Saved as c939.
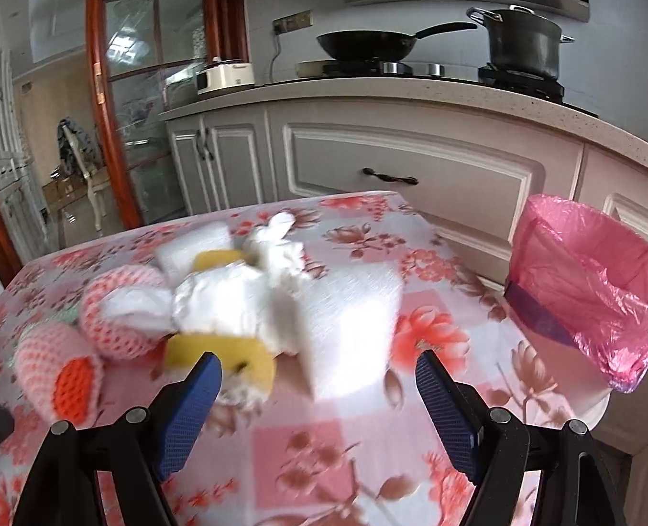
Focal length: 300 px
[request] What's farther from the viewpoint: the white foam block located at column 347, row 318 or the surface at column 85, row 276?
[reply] surface at column 85, row 276
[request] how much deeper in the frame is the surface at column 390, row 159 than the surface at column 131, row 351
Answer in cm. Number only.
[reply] 38.3
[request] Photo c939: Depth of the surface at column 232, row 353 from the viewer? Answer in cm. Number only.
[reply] 15.1
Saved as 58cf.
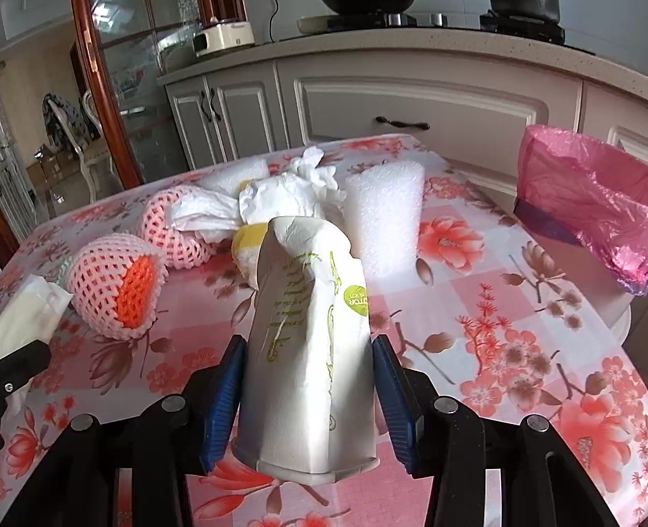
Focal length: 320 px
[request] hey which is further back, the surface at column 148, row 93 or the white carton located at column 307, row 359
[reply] surface at column 148, row 93
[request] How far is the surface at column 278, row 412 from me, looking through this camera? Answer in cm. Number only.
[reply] 8.4
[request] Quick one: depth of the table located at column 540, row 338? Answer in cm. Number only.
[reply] 18.6
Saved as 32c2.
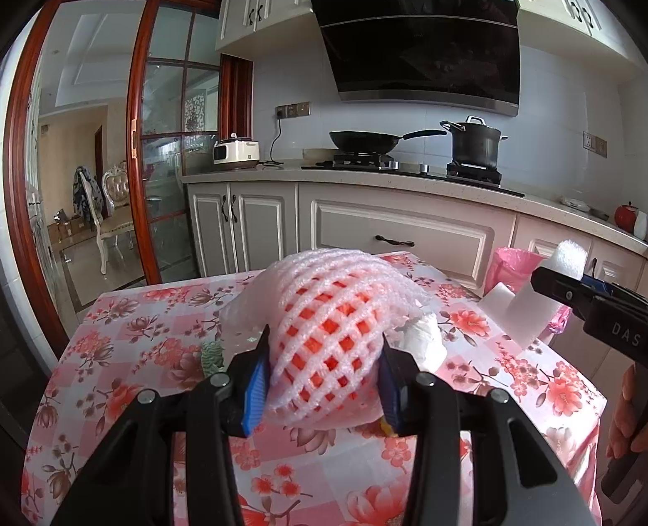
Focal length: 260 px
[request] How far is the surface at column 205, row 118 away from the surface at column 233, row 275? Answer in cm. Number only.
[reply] 142.5
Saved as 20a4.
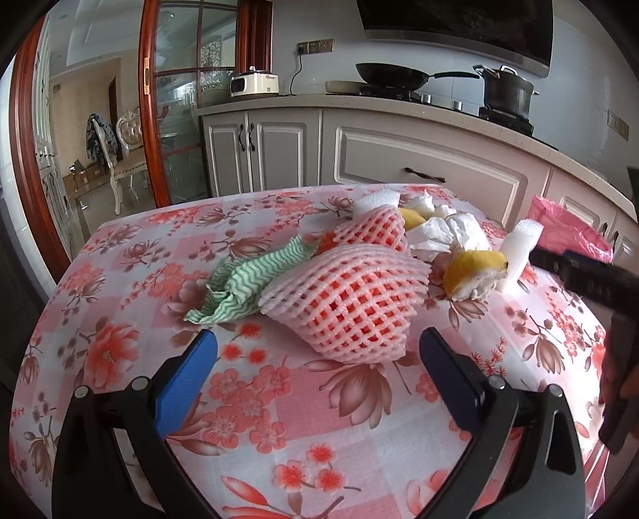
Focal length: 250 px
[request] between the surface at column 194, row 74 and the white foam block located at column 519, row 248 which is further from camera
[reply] surface at column 194, row 74
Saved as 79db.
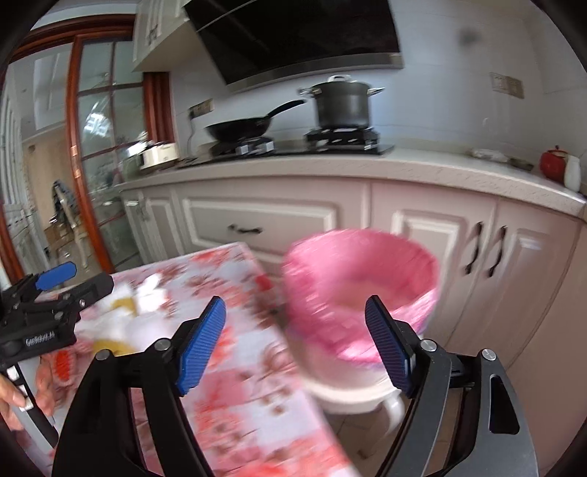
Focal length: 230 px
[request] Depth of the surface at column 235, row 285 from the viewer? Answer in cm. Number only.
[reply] 41.2
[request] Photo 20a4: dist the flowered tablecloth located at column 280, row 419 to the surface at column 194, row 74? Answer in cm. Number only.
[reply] 165.0
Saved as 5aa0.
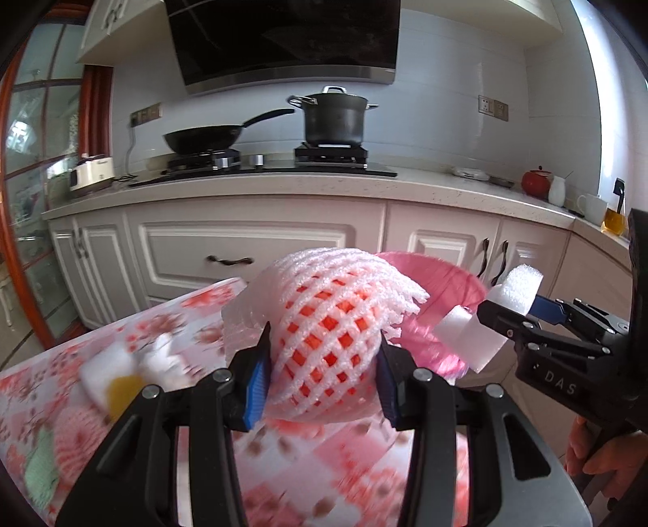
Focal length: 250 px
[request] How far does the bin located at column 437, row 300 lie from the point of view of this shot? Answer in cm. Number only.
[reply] 45.4
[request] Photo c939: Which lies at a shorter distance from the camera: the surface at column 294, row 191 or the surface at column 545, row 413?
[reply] surface at column 545, row 413
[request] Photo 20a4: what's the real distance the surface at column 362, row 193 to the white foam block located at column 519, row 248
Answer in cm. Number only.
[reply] 30.5
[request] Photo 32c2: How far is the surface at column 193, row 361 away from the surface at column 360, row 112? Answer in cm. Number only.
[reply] 135.1
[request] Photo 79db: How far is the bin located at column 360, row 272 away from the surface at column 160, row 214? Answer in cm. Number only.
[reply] 94.3
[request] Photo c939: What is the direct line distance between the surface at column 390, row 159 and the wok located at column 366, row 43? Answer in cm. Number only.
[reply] 39.2
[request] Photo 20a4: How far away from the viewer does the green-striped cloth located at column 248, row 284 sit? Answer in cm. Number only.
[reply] 18.0
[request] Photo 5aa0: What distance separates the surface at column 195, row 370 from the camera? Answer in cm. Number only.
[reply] 27.9
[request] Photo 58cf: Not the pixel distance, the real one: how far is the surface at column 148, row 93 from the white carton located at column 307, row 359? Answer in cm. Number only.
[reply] 169.7
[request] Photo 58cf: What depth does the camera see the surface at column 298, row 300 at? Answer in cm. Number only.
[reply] 10.0
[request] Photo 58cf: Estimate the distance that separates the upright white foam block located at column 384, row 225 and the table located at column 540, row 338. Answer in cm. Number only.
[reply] 14.3
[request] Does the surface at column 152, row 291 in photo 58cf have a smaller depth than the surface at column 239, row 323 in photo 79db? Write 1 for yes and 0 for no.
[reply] 1
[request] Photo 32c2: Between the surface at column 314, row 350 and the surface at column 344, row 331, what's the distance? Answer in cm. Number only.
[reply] 1.4
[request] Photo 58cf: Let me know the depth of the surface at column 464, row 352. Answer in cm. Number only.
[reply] 19.1
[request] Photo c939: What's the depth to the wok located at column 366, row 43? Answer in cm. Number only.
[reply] 63.5
